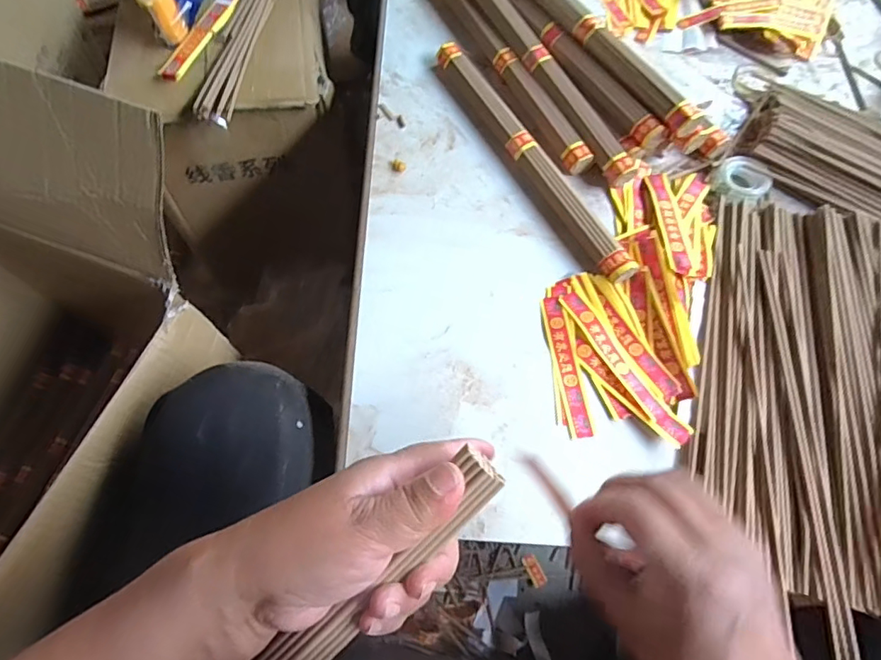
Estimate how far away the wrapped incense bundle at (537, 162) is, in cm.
50.7
